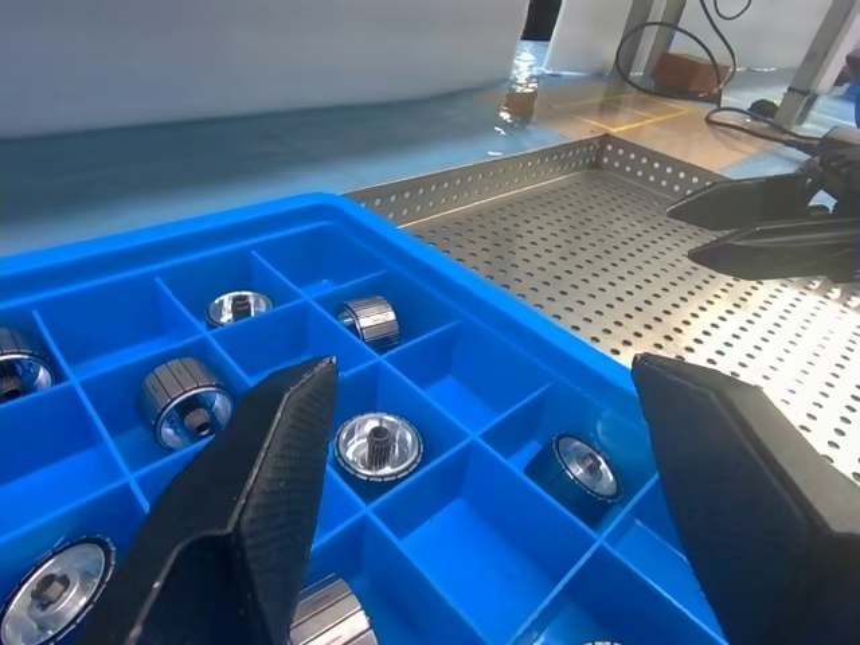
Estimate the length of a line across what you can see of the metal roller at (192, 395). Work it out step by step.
Actual size ≈ 3.1 cm
Edges: (145, 419), (221, 381)
Size in the image = sqrt((221 - 145)^2 + (419 - 381)^2) = 85 px
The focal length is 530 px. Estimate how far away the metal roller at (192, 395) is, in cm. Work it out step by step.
Depth = focal length * actual size / size in the image = 530 * 3.1 / 85 = 19.3 cm
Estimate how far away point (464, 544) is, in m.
0.20
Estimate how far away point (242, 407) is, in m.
0.08
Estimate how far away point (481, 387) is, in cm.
26.0
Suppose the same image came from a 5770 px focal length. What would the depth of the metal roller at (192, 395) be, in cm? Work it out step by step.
Depth = focal length * actual size / size in the image = 5770 * 3.1 / 85 = 210.4 cm
